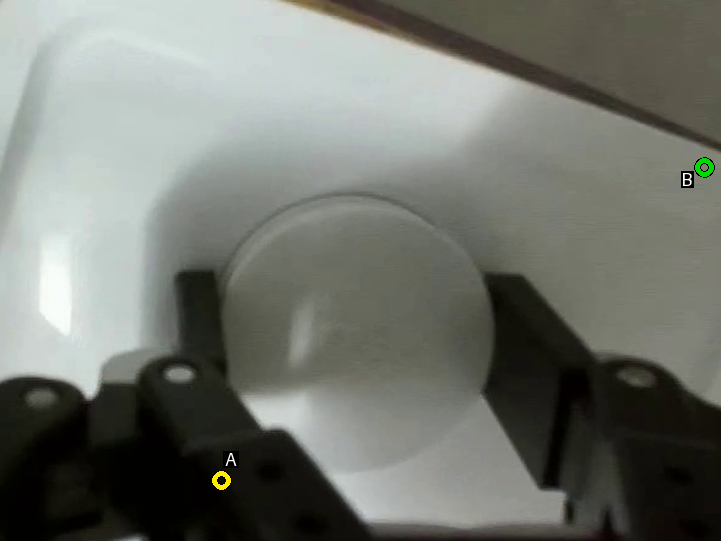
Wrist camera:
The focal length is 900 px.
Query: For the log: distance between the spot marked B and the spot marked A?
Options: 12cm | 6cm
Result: 12cm
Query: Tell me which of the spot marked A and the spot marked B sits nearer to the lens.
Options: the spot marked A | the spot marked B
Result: the spot marked A
